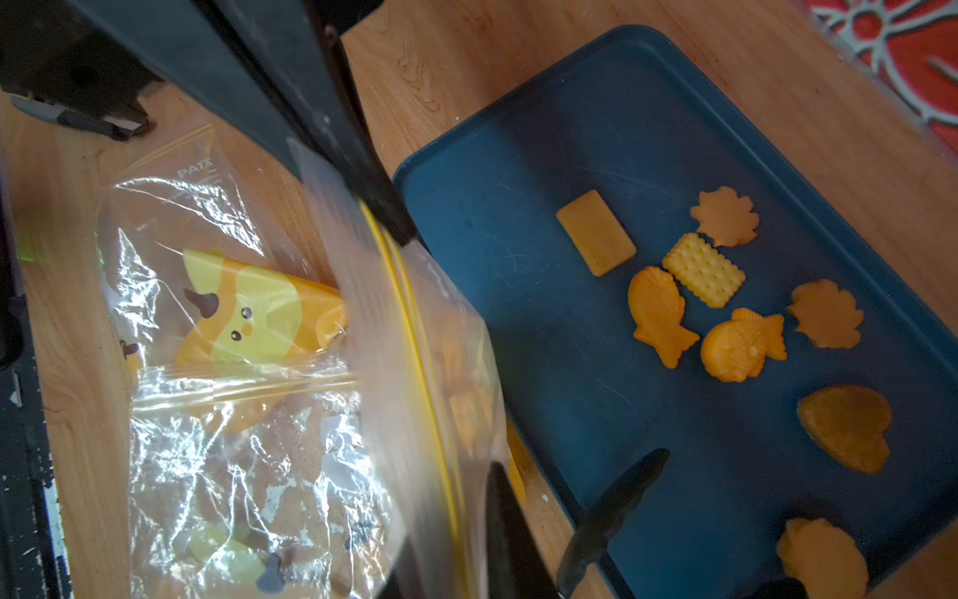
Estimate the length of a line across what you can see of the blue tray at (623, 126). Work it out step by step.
Actual span ≈ 27.2 cm
Edge pixels: (525, 439), (857, 235)
Span in pixels = √((857 - 525)² + (439 - 235)²) = 390 px
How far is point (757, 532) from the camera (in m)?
0.210
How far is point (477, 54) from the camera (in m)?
0.310
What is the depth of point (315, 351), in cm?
24.1
